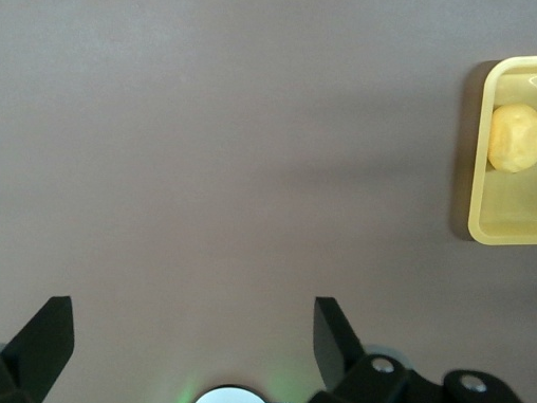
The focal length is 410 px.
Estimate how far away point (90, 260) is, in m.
0.653
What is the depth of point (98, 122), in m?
0.595
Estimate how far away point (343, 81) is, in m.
0.556
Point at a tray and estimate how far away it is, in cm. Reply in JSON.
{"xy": [513, 219], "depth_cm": 58.5}
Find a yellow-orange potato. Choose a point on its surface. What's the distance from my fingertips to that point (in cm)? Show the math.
Where the fingertips would meet: at (194, 324), depth ≈ 16.4 cm
Yellow-orange potato: at (515, 135), depth ≈ 51.4 cm
Ahead = object depth − fingertip depth = 51.4 − 16.4 = 35.0 cm
Right of the fingertips ≈ 38.4 cm
Down from the fingertips ≈ -10.5 cm
Distance = √(ahead² + right² + down²) = √(35.0² + 38.4² + (-10.5)²) = 53.0 cm
